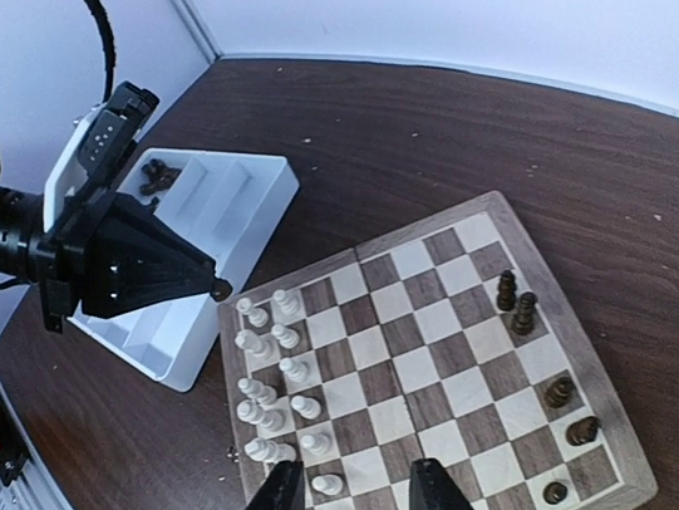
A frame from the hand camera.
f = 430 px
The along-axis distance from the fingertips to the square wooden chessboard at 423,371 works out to 18.1 centimeters.
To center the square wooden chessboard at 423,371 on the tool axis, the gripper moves 5.2 centimeters to the right and 11.6 centimeters down.
